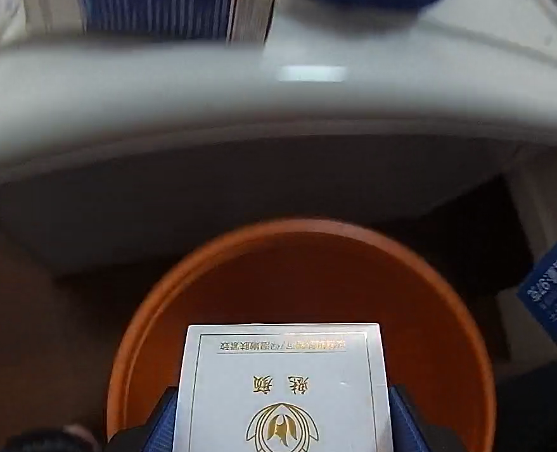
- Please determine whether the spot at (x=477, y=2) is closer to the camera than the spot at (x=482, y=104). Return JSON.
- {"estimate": false}
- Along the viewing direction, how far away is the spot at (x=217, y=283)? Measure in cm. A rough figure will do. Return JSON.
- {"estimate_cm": 24}
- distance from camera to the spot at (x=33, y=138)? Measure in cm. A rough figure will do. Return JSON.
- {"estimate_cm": 13}
